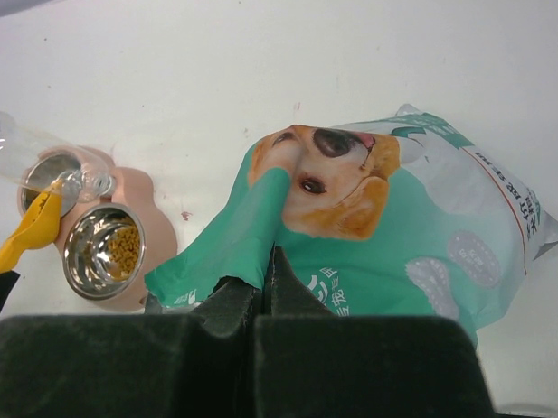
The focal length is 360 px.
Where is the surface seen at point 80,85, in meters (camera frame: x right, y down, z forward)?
(-0.364, -0.227, 0.648)

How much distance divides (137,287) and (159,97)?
1.026 ft

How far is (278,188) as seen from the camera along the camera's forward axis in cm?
14.9

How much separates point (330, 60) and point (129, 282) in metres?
0.416

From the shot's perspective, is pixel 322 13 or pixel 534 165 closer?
pixel 534 165

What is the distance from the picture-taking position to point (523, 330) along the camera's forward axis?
1.229ft

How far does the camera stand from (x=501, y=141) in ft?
1.390

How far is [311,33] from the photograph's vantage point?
0.536 m

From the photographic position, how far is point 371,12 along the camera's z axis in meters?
0.516

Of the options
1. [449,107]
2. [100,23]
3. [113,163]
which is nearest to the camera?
[449,107]

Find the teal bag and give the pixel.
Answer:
[399, 278]

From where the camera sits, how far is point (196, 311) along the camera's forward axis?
3.25 inches

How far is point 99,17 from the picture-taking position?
0.677 metres

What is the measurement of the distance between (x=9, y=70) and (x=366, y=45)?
0.703m

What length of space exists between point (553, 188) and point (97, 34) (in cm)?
77.5

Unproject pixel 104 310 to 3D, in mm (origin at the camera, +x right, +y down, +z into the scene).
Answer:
(-257, 149, 523)

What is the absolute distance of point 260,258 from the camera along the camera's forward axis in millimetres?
117

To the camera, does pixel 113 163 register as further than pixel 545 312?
Yes
